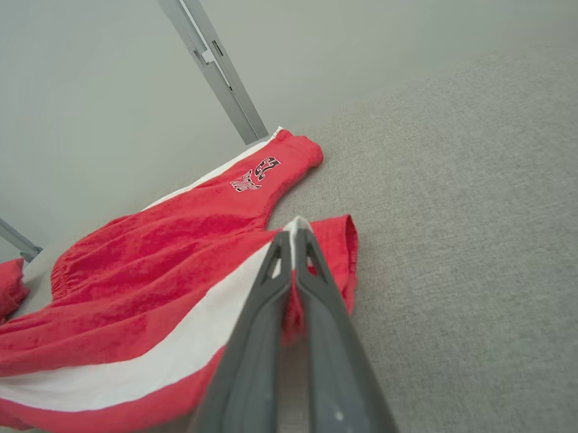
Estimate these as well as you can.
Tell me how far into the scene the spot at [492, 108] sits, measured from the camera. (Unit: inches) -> about 10.0 in
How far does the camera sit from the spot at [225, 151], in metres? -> about 0.815 m
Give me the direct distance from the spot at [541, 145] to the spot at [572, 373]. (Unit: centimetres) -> about 15.4 cm
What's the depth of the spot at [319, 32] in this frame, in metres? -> about 0.624 m
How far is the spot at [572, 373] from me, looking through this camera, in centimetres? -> about 11.9 cm
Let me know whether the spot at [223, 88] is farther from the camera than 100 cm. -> no
